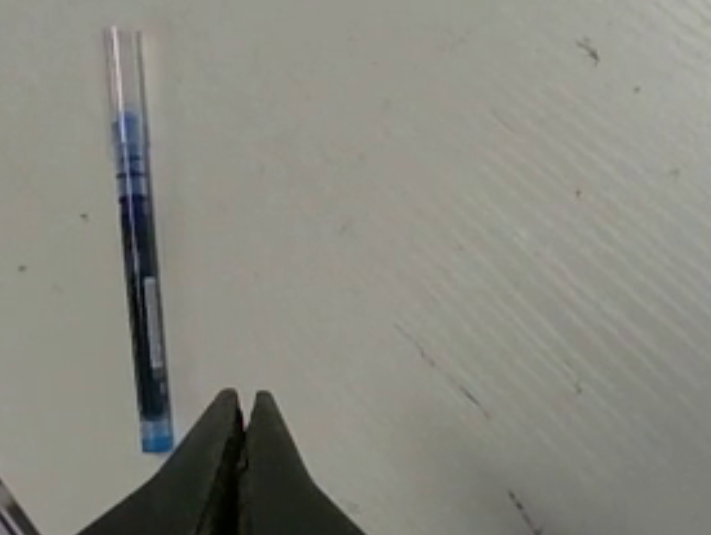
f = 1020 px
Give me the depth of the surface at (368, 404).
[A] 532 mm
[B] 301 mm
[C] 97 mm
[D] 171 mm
B
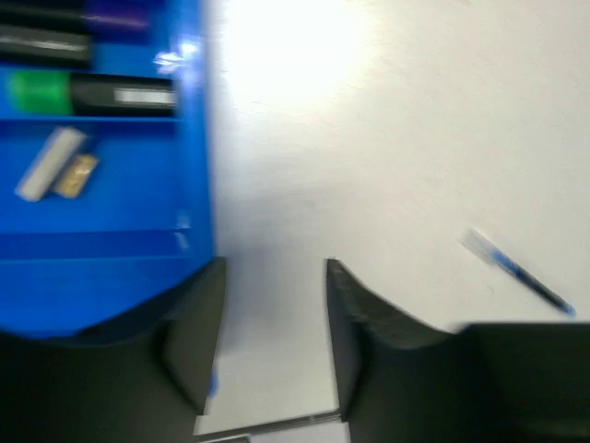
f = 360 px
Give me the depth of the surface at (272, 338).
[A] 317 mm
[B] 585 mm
A
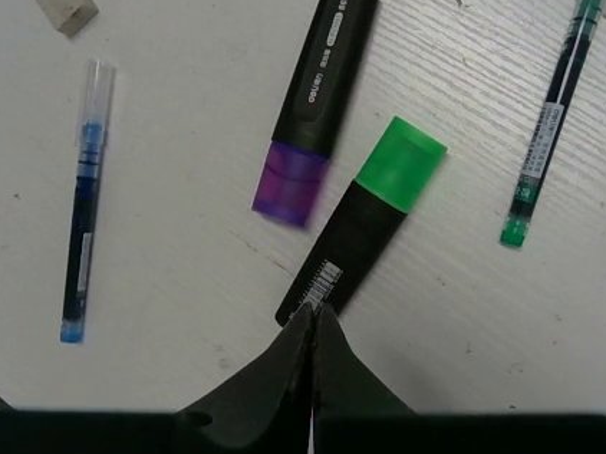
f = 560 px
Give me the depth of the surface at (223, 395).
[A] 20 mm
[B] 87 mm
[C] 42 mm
B
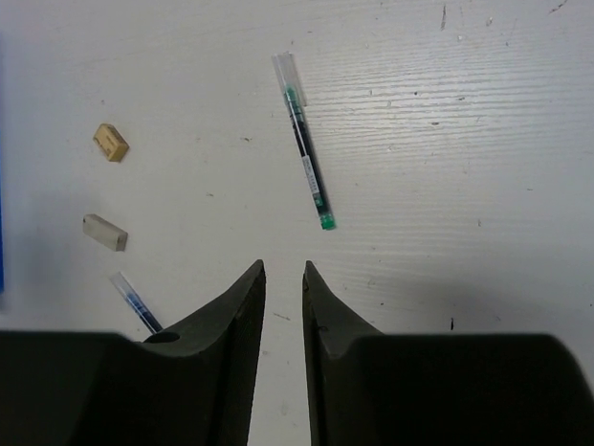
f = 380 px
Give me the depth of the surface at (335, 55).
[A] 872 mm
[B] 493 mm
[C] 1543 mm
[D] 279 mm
D
